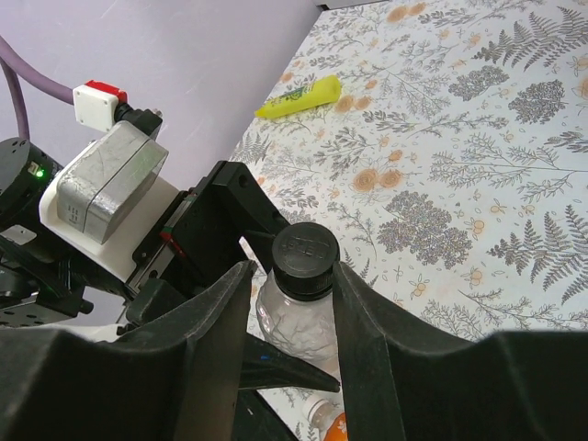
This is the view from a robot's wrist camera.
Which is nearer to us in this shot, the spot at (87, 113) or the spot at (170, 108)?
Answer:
The spot at (87, 113).
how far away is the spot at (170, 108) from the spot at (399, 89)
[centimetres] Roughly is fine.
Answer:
45 cm.
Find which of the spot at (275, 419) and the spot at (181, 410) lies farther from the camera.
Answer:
The spot at (275, 419).
